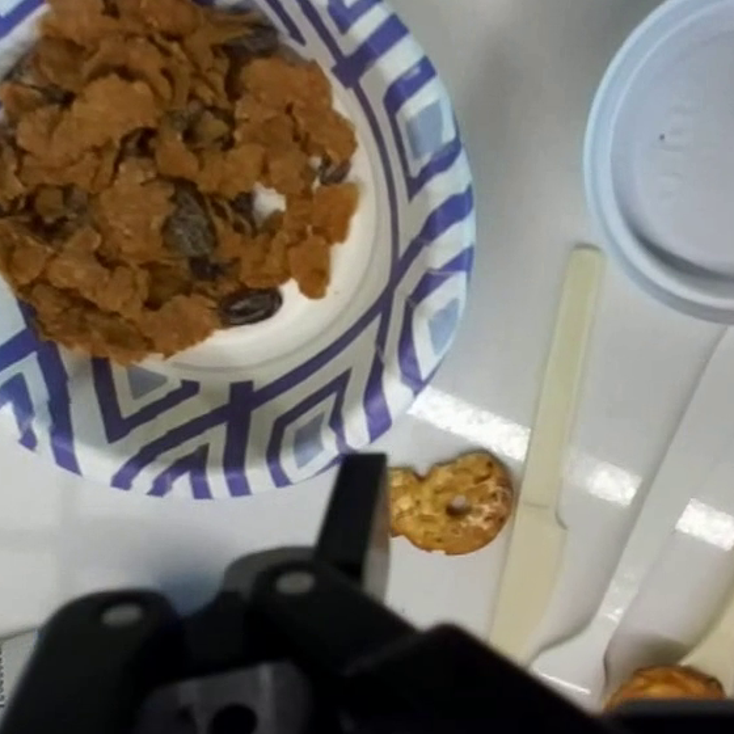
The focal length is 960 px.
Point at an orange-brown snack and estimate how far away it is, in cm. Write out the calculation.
Pixel: (167, 119)
Endpoints: (112, 358), (214, 10)
Span in the image = √((214 − 112)² + (358 − 10)²) = 363 px
Real span ≈ 9.9 cm
Depth = focal length × real span ÷ span in the image = 960 × 9.9 ÷ 363 = 26.2 cm
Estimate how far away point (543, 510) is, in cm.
30.0
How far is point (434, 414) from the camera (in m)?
0.292
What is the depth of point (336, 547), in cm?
12.5
